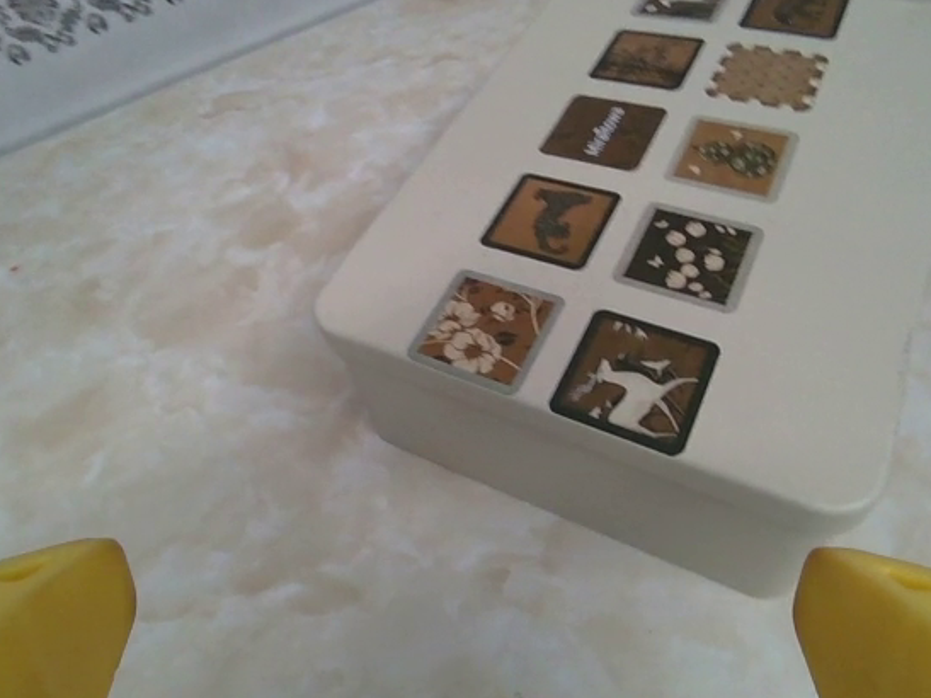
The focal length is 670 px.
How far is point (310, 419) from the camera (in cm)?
30.4
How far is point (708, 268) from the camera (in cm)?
21.2
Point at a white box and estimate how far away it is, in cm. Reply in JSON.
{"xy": [765, 377], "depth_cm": 18.7}
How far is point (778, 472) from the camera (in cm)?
17.1
